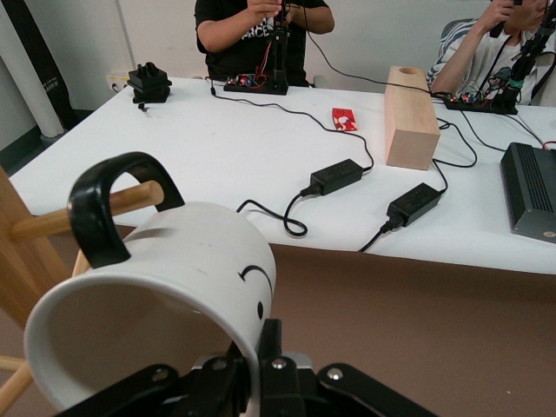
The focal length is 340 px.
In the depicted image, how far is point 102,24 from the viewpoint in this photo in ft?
6.13

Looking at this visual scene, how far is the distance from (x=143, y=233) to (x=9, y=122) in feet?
7.53

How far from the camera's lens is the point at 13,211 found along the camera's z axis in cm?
15.3

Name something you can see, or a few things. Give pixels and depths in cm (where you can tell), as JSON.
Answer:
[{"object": "wooden peg", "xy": [137, 198], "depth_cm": 13.5}, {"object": "cup", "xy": [165, 294]}]

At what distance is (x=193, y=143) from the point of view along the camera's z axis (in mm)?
812

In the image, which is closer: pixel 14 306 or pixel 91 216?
pixel 91 216

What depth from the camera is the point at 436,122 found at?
739 millimetres

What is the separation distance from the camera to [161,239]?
0.14m

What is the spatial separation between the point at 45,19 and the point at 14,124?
0.62 meters

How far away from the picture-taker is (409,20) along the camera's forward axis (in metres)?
1.75

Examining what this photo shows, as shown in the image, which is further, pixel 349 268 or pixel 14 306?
pixel 349 268

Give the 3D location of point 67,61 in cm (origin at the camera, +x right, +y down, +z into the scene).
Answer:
(-130.2, -92.2, 203.4)

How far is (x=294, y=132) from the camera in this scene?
868 mm

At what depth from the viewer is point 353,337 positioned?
444 mm

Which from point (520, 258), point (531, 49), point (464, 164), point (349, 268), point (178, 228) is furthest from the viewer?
point (531, 49)

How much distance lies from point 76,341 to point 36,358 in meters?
0.02

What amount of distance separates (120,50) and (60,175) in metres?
1.59

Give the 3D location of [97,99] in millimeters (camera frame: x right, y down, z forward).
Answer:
(-1192, -735, 2175)
